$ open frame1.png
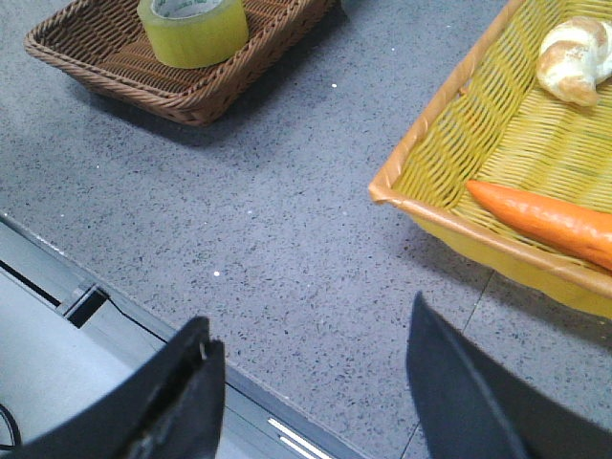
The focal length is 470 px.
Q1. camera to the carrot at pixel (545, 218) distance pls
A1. Looks like 309 millimetres.

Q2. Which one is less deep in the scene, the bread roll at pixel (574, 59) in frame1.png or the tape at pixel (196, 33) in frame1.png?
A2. It's the bread roll.

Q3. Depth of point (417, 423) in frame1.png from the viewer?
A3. That's 284 millimetres.

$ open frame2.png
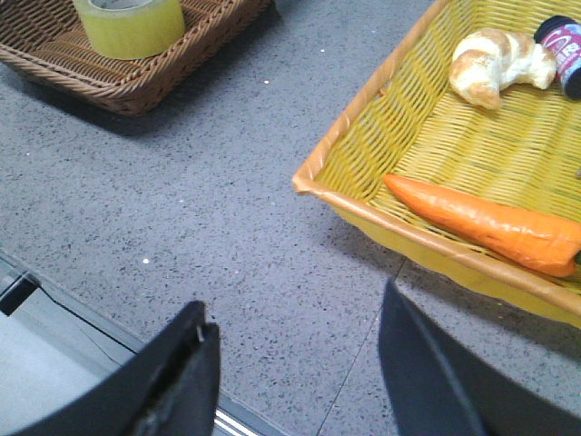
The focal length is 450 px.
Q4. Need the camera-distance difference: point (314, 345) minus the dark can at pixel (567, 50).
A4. -115 millimetres.

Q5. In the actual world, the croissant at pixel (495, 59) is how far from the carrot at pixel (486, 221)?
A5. Somewhere around 188 millimetres.

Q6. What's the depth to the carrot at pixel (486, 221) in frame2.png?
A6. Roughly 311 millimetres from the viewpoint.

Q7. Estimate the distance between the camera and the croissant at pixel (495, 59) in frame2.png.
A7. The depth is 417 millimetres.

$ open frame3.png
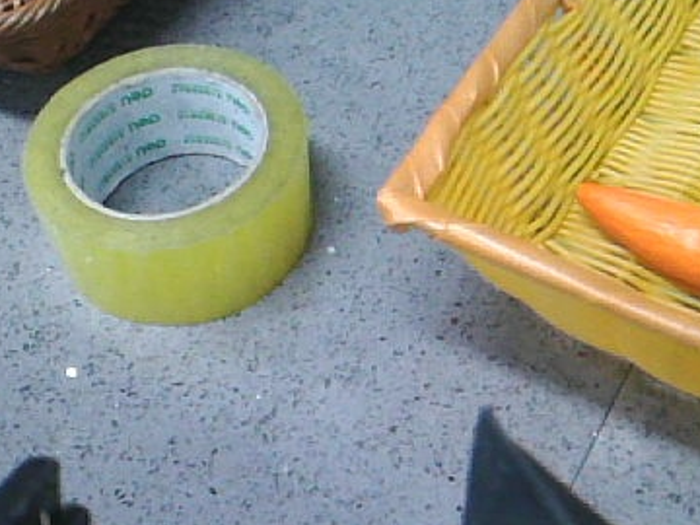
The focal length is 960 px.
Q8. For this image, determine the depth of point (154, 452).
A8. Depth: 337 millimetres.

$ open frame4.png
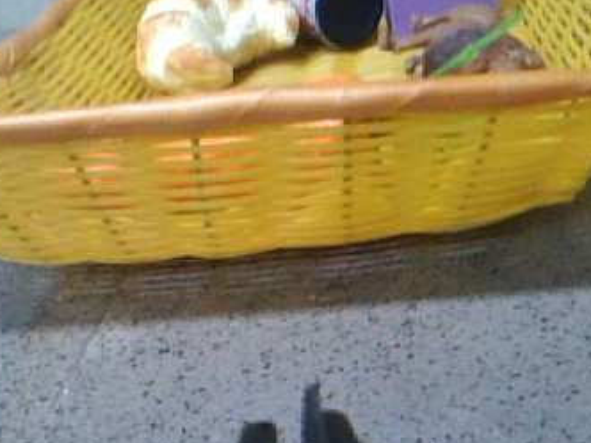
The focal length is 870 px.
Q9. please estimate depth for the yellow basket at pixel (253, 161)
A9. About 261 millimetres from the camera.

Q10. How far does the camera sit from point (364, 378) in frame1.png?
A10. I'd estimate 303 millimetres.

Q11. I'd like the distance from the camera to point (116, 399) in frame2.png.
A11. Estimated at 71 millimetres.

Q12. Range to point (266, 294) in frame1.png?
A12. Around 349 millimetres.

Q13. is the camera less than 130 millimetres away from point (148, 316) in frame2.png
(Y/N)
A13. N.

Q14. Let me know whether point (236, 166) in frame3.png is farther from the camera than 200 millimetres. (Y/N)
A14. Y.

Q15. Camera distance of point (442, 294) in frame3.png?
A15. Estimated at 376 millimetres.

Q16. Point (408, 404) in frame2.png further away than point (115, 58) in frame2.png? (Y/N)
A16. N.

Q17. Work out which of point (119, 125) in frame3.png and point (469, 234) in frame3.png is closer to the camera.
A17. It's point (469, 234) in frame3.png.

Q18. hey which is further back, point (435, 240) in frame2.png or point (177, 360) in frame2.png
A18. Point (435, 240) in frame2.png is further away.

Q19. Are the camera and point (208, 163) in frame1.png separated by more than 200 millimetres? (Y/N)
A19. Y.

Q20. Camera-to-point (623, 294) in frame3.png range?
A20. Somewhere near 278 millimetres.

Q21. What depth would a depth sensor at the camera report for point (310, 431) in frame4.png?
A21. About 110 millimetres from the camera.

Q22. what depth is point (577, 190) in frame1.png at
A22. That's 361 millimetres.

